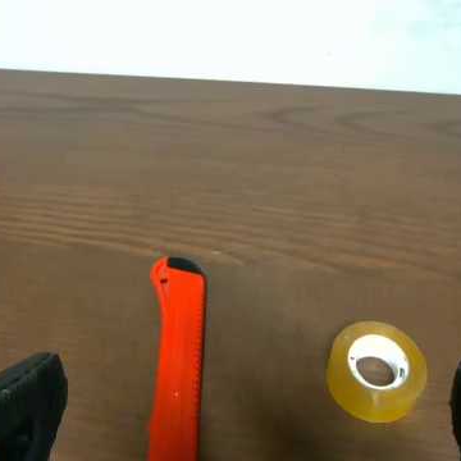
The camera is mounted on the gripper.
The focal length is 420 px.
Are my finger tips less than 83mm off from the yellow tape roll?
no

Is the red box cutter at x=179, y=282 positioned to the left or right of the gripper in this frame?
left

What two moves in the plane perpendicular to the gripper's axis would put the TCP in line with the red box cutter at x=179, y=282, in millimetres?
50mm to the left, 81mm down

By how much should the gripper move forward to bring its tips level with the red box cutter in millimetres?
164mm

